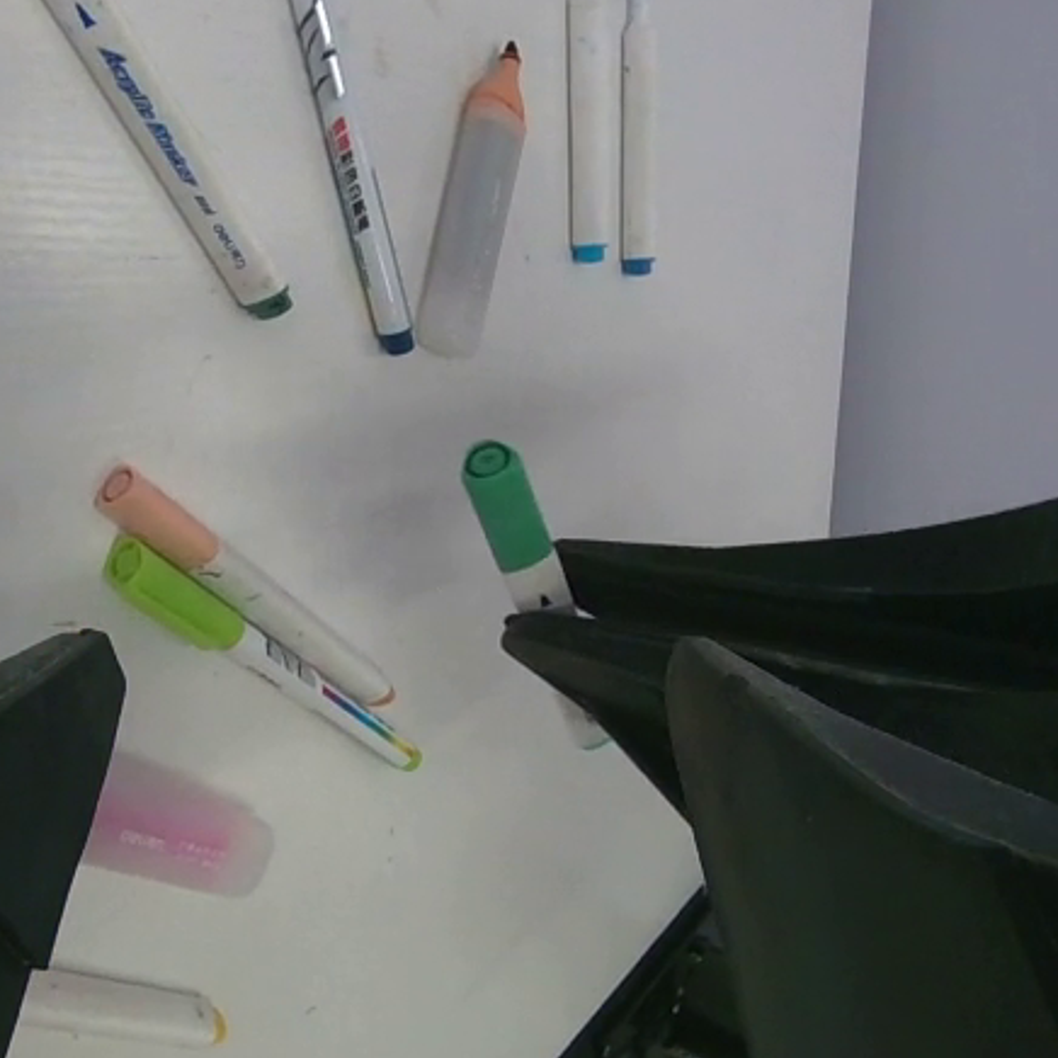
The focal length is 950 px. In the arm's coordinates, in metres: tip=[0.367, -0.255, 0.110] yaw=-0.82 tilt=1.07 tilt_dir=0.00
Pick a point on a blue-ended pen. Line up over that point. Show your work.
Blue-ended pen: pixel (336, 103)
Spot straight below the gripper: (46, 562)
Gap right in the image ≈ 0.085 m
Gap up in the image ≈ 0.113 m
Image right, in the arm's axes = (cos(yaw), sin(yaw)) = (cos(-0.82), sin(-0.82)) = (0.682, -0.731)
Image up, in the arm's axes = (-sin(yaw), cos(yaw)) = (0.731, 0.682)
Move = gap right × image right + gap up × image up = 0.085 × (0.682, -0.731) + 0.113 × (0.731, 0.682) = (0.141, 0.015) m
Target = tip + move = (0.367, -0.255) + (0.141, 0.015) = (0.508, -0.240) m
Length of the move = √(0.141² + 0.015²) = 0.142 m
Lined up already (within 0.02 m)? 0.142 ≥ 0.02, so no
